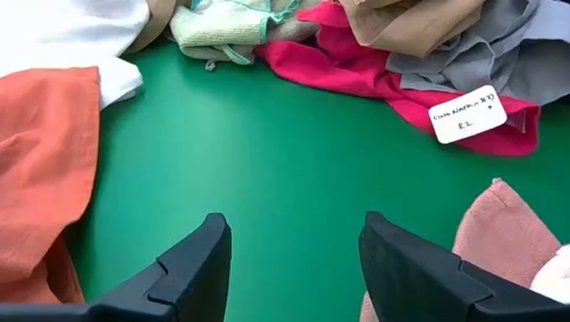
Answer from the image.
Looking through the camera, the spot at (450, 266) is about 0.07 m away.
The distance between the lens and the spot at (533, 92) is 0.34 m.
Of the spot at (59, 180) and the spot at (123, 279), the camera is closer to the spot at (123, 279).
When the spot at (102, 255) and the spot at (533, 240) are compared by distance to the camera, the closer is the spot at (102, 255).
